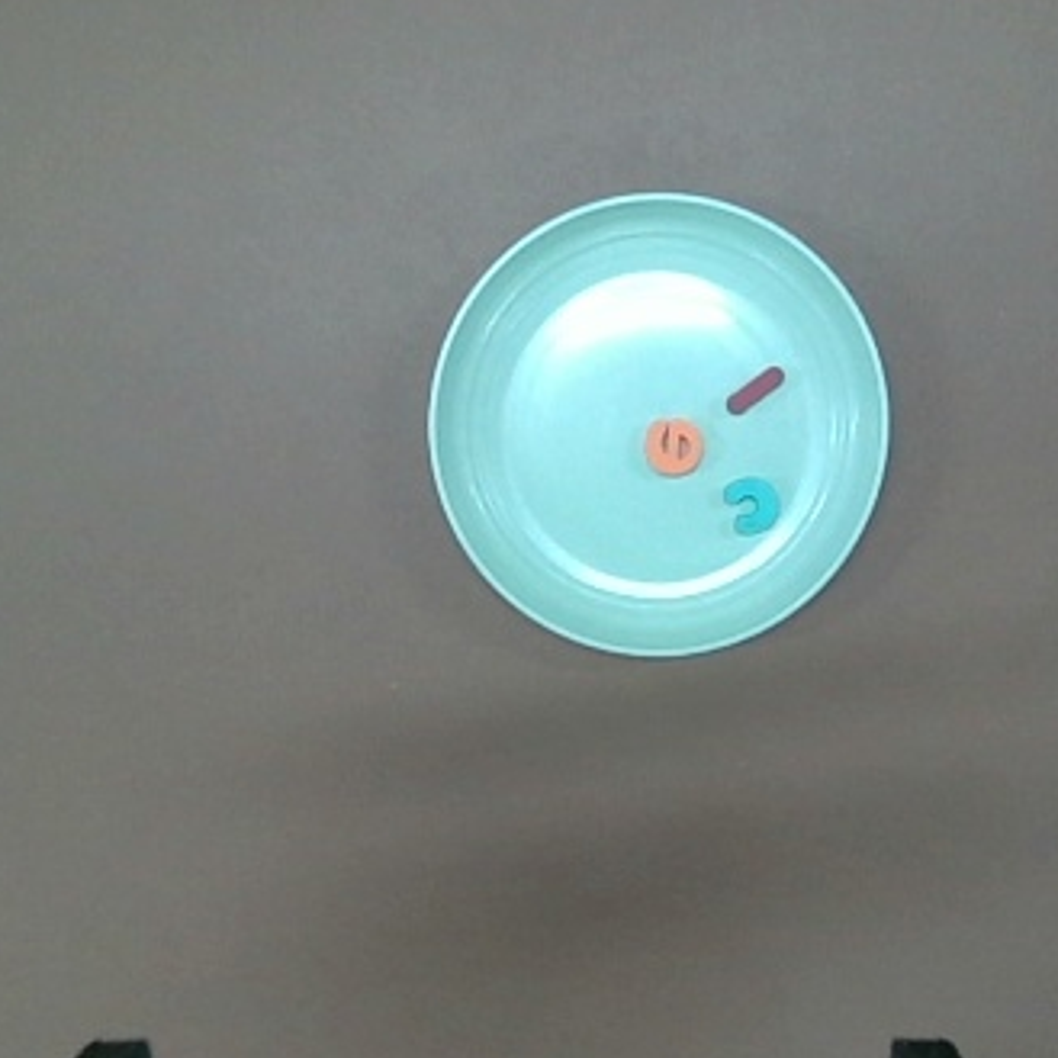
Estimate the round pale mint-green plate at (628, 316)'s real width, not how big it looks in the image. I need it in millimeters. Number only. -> 197
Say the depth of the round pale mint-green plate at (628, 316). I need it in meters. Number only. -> 0.546
